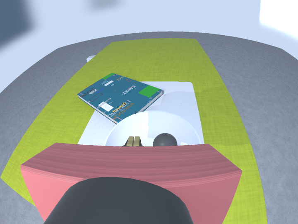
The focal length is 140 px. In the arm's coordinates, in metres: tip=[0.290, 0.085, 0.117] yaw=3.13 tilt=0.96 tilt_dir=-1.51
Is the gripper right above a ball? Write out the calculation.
Ball: pixel (165, 140)
Where the gripper would land if it went straight down: (143, 173)
Gap right in the image ≈ 0.041 m
Gap up in the image ≈ 0.036 m
Image right, in the arm's axes = (cos(yaw), sin(yaw)) = (cos(3.13), sin(3.13)) = (-1.000, 0.012)
Image up, in the arm's axes = (-sin(yaw), cos(yaw)) = (-0.012, -1.000)
Move = gap right * image right + gap up * image up = 0.041 * (-1.000, 0.012) + 0.036 * (-0.012, -1.000) = (-0.041, -0.036) m
New position = tip + move = (0.290, 0.085) + (-0.041, -0.036) = (0.249, 0.049) m
Distance to move = sqrt((-0.041)^2 + (-0.036)^2) = 0.055 m
Lined up (within 0.02 m)? 0.055 >= 0.02, so no
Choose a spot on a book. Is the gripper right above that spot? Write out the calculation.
Book: pixel (119, 96)
Where the gripper would land if it went straight down: (143, 173)
Gap right in the image ≈ -0.061 m
Gap up in the image ≈ 0.212 m
Image right, in the arm's axes = (cos(yaw), sin(yaw)) = (cos(3.13), sin(3.13)) = (-1.000, 0.012)
Image up, in the arm's axes = (-sin(yaw), cos(yaw)) = (-0.012, -1.000)
Move = gap right * image right + gap up * image up = -0.061 * (-1.000, 0.012) + 0.212 * (-0.012, -1.000) = (0.058, -0.213) m
New position = tip + move = (0.290, 0.085) + (0.058, -0.213) = (0.348, -0.128) m
Distance to move = sqrt(0.058^2 + (-0.213)^2) = 0.221 m
Lined up (within 0.02 m)? 0.221 >= 0.02, so no
